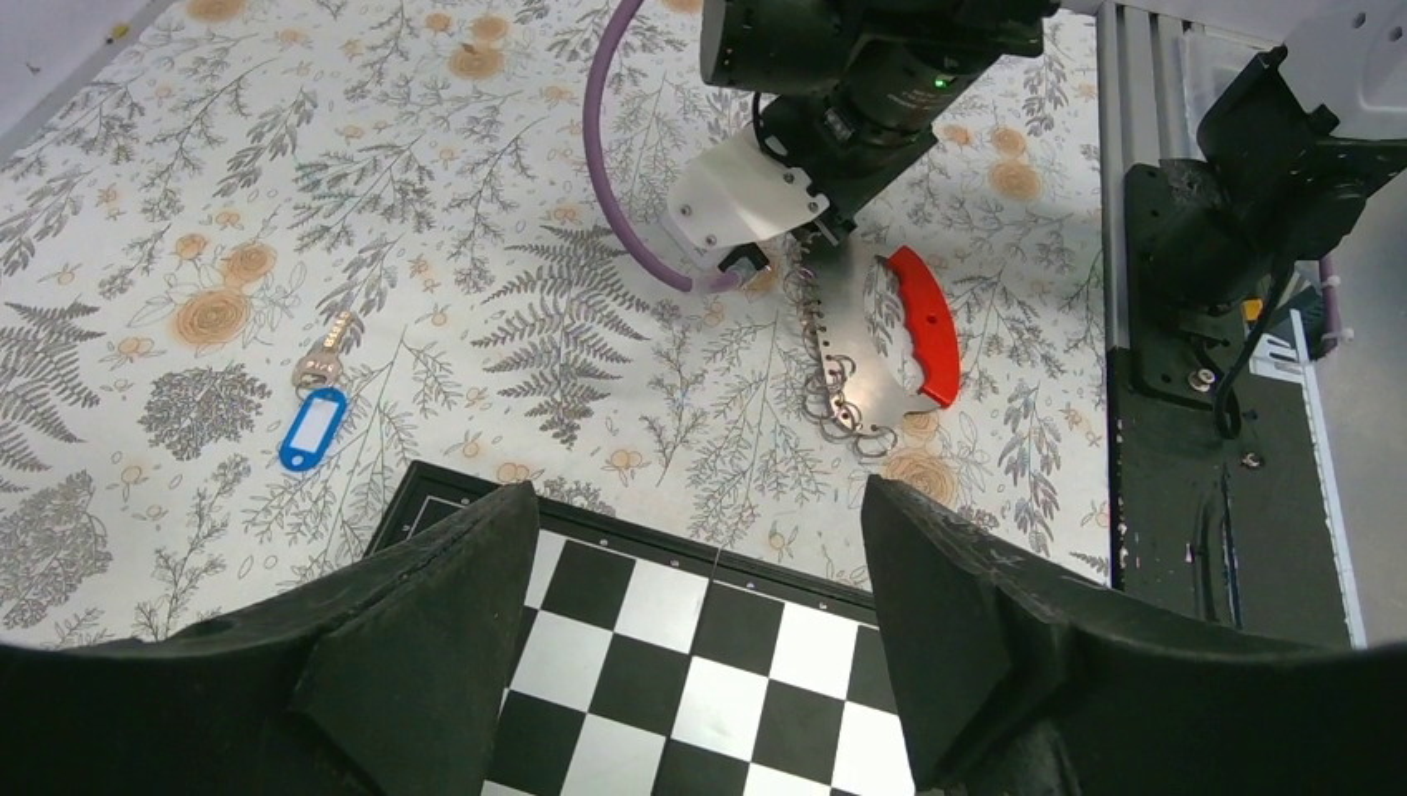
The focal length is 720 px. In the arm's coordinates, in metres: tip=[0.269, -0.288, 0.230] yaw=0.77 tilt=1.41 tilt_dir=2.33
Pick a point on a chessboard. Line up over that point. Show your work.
Chessboard: pixel (701, 680)
Spot straight below the gripper: (672, 669)
Gap right in the picture ≈ 0.012 m
Gap up in the picture ≈ -0.005 m
Picture right, in the arm's axes = (cos(yaw), sin(yaw)) = (cos(0.77), sin(0.77)) = (0.718, 0.696)
Picture up, in the arm's axes = (-sin(yaw), cos(yaw)) = (-0.696, 0.718)
Move = gap right × picture right + gap up × picture up = 0.012 × (0.718, 0.696) + (-0.005) × (-0.696, 0.718) = (0.012, 0.005) m
New position = tip + move = (0.269, -0.288) + (0.012, 0.005) = (0.281, -0.283) m
Distance to move = √(0.012² + 0.005²) = 0.013 m
Lined up before moving (within 0.02 m)? 0.013 < 0.02, so yes
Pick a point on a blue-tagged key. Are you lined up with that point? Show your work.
Blue-tagged key: pixel (306, 446)
Spot straight below the gripper: (672, 669)
Gap right in the picture ≈ -0.195 m
Gap up in the picture ≈ 0.109 m
Picture right, in the arm's axes = (cos(yaw), sin(yaw)) = (cos(0.77), sin(0.77)) = (0.718, 0.696)
Picture up, in the arm's axes = (-sin(yaw), cos(yaw)) = (-0.696, 0.718)
Move = gap right × picture right + gap up × picture up = -0.195 × (0.718, 0.696) + 0.109 × (-0.696, 0.718) = (-0.216, -0.057) m
New position = tip + move = (0.269, -0.288) + (-0.216, -0.057) = (0.053, -0.345) m
Distance to move = √((-0.216)² + (-0.057)²) = 0.223 m
Lined up (within 0.02 m)? 0.223 ≥ 0.02, so no
